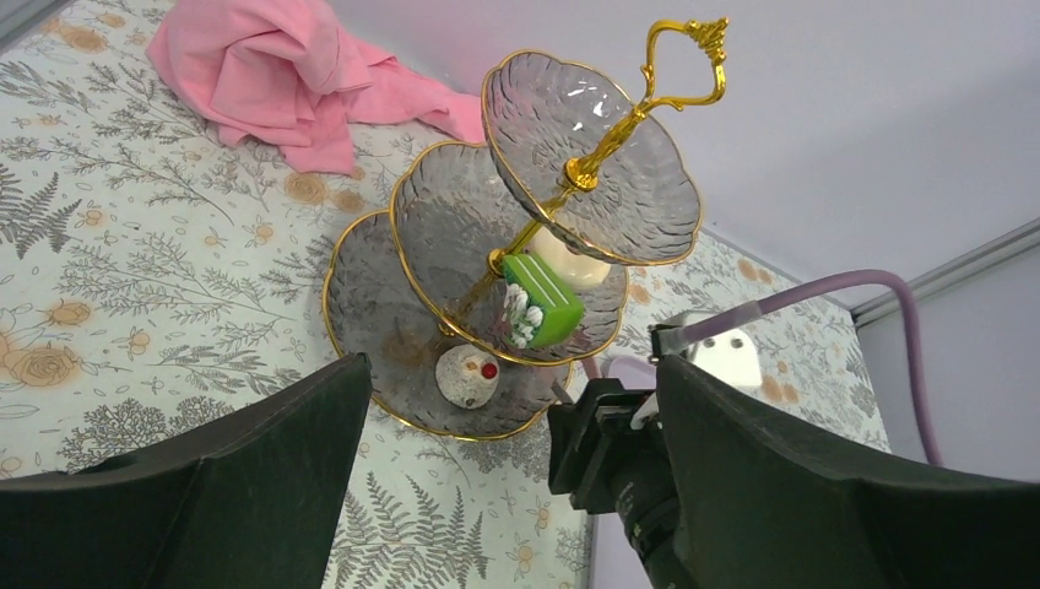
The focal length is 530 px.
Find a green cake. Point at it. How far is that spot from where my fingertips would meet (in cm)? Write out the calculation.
Where the fingertips would meet: pixel (514, 366), depth ≈ 14.9 cm
Green cake: pixel (543, 306), depth ≈ 35.1 cm
Forward = object depth − fingertip depth = 35.1 − 14.9 = 20.2 cm
Right of the fingertips ≈ 1.6 cm
Down from the fingertips ≈ -1.5 cm
Distance = √(forward² + right² + down²) = √(20.2² + 1.6² + (-1.5)²) = 20.3 cm
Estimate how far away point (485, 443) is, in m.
0.458
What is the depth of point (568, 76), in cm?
33.3
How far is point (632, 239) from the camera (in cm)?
32.3
